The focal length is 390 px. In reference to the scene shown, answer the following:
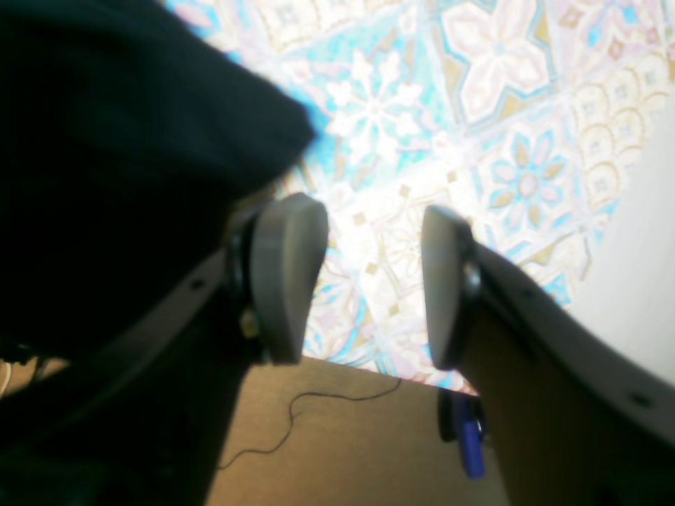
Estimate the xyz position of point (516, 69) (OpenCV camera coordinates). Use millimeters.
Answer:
(114, -117, 239)

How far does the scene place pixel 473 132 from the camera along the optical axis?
0.24m

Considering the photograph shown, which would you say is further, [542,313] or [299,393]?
[299,393]

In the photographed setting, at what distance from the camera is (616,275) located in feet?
0.99

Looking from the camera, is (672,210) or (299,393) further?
(299,393)

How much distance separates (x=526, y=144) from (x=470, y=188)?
49mm

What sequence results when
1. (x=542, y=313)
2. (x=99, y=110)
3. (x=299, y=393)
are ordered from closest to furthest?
(x=542, y=313) < (x=99, y=110) < (x=299, y=393)

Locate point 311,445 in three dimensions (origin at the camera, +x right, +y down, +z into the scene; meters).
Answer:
(-0.071, 0.534, 1.075)

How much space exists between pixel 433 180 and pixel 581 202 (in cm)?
12.4

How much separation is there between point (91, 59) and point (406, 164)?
17.1cm

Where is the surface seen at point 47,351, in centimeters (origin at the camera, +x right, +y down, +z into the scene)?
(-14.0, 4.7, 19.3)

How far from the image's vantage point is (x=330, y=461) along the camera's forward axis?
110.2cm

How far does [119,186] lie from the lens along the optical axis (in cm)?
18.9

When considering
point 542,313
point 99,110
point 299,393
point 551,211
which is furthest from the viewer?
point 299,393

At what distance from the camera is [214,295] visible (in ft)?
0.27

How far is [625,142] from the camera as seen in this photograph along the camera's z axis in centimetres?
27.3

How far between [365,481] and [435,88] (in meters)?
1.20

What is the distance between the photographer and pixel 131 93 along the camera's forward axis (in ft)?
0.64

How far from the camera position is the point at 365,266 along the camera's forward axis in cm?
24.7

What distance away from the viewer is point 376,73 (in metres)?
0.22

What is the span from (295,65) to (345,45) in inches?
1.19

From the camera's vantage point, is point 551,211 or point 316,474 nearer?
point 551,211

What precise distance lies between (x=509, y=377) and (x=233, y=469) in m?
1.15
